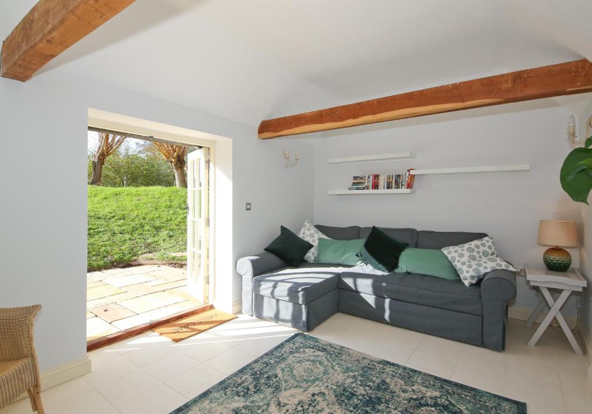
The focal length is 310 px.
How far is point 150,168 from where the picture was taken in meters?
7.27

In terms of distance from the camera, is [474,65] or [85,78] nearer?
[85,78]

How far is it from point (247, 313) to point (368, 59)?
2.99 m

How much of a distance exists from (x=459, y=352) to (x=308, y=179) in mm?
3142

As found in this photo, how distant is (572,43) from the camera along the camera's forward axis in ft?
6.97

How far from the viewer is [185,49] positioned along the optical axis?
2615mm

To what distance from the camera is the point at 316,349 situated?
9.15 feet

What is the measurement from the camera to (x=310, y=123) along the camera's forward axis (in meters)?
3.58

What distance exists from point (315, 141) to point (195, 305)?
9.96 ft

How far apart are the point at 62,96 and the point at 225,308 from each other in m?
2.62

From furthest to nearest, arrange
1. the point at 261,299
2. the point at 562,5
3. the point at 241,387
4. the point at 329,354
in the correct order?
the point at 261,299
the point at 329,354
the point at 241,387
the point at 562,5

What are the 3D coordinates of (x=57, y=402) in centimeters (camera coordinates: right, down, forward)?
(-158, 129, 205)

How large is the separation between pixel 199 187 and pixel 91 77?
177cm

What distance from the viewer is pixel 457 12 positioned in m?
2.22

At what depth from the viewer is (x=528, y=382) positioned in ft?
7.48

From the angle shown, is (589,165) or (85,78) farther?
(85,78)

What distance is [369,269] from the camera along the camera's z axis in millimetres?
3631

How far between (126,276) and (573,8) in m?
6.20

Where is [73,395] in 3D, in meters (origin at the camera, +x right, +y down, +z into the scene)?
(-1.52, 1.29, 2.12)

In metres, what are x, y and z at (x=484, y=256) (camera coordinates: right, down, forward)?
(1.92, 0.51, 3.17)

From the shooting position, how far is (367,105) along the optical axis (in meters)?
3.17

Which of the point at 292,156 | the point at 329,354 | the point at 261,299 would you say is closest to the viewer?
the point at 329,354

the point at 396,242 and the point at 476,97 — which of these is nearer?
the point at 476,97
